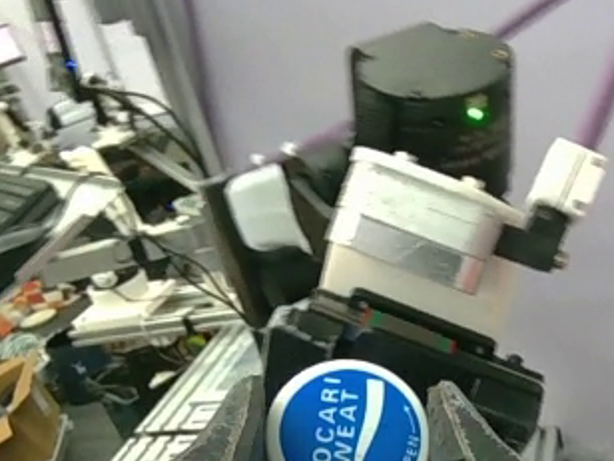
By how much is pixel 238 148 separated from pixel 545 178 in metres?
0.64

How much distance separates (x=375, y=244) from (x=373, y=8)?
0.56m

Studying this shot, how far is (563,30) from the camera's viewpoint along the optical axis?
67.2 cm

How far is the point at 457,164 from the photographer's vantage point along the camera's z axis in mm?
277

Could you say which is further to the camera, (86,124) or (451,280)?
(86,124)

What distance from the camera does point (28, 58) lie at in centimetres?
432.8

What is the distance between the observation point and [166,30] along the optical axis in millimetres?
776

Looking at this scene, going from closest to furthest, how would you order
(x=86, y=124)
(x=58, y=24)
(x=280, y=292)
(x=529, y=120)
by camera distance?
(x=280, y=292), (x=58, y=24), (x=529, y=120), (x=86, y=124)

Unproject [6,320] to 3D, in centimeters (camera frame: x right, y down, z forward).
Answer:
(-153.6, 46.7, 408.9)

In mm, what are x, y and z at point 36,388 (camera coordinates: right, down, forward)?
(-950, 558, 2778)

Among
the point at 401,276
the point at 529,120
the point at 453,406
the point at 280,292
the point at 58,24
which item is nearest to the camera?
the point at 453,406

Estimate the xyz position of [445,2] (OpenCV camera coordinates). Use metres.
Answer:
(0.122, -0.198, 0.698)

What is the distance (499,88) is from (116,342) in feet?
4.28

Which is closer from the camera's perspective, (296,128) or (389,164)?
(389,164)

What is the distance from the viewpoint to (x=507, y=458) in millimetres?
100

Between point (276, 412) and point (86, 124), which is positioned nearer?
point (276, 412)

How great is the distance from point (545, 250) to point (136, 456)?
0.95m

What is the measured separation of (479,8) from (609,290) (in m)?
0.29

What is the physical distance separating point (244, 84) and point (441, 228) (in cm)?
62.0

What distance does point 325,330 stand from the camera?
0.780ft

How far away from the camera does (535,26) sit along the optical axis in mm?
678

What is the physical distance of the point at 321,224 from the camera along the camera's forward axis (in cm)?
37.6

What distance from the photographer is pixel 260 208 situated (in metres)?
0.54
